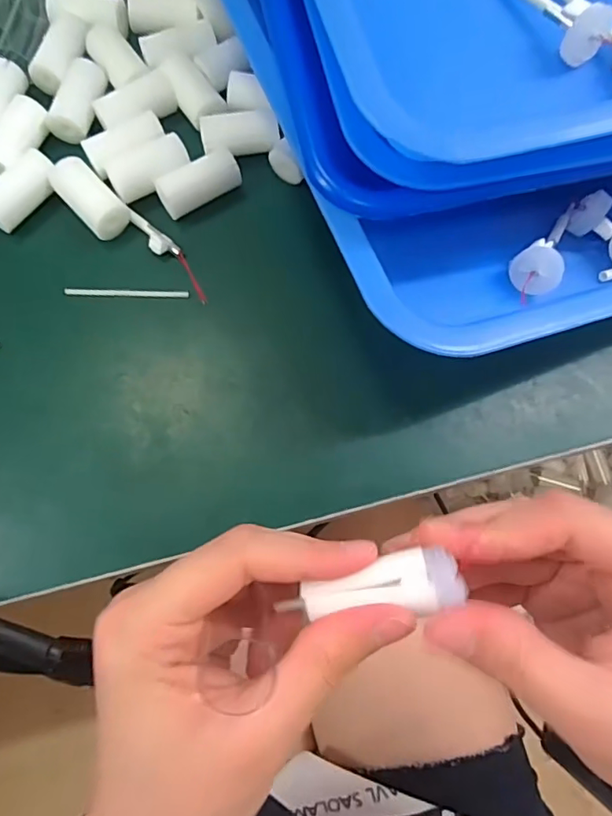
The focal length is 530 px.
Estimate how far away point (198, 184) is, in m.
0.26
